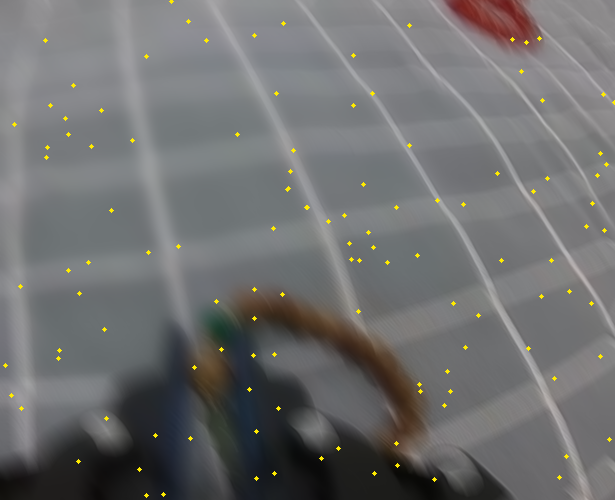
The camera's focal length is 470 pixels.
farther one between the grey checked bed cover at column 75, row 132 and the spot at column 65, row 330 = grey checked bed cover at column 75, row 132
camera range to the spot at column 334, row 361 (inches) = 5.0
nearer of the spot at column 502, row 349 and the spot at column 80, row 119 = spot at column 502, row 349
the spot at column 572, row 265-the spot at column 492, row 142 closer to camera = spot at column 572, row 265
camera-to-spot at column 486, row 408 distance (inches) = 4.9
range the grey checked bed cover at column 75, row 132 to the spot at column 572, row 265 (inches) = 7.9
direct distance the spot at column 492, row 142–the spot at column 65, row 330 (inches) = 7.4
